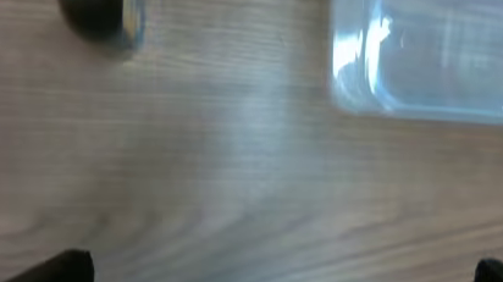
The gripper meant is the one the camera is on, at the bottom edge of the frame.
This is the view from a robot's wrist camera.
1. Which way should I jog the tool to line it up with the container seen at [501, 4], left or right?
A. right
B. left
A
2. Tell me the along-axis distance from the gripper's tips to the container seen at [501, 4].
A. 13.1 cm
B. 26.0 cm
B
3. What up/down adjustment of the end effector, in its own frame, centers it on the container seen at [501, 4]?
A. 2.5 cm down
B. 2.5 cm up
B
